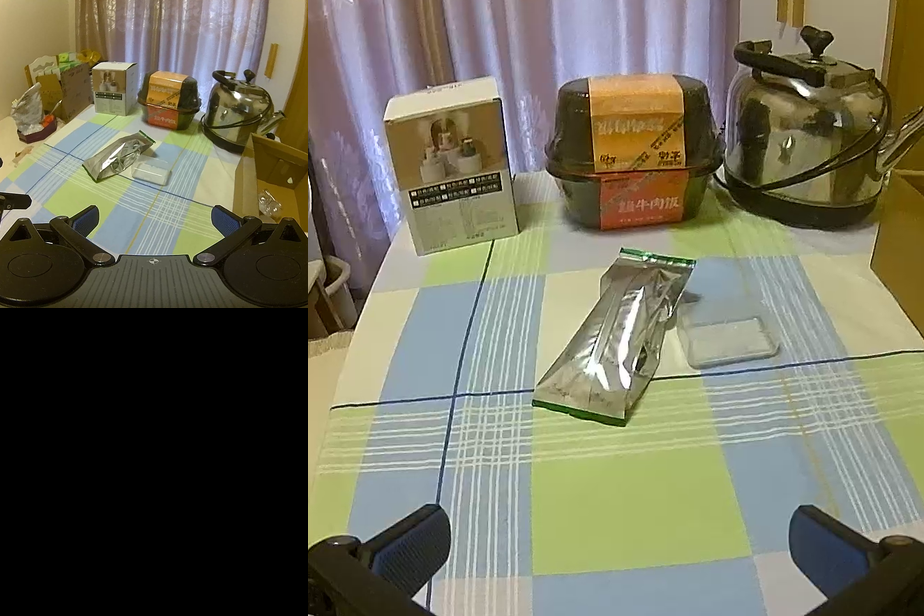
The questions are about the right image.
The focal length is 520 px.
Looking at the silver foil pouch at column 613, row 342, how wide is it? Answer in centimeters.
Around 7.0 centimeters across.
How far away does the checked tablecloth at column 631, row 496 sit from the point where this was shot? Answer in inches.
Looks like 14.6 inches.
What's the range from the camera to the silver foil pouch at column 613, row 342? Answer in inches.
Somewhere near 16.7 inches.
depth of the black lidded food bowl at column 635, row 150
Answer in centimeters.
52.8 centimeters.
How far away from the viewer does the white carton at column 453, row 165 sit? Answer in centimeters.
It's about 53.0 centimeters away.
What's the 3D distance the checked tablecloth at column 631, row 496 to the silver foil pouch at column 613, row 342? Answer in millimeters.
Close to 127 millimeters.
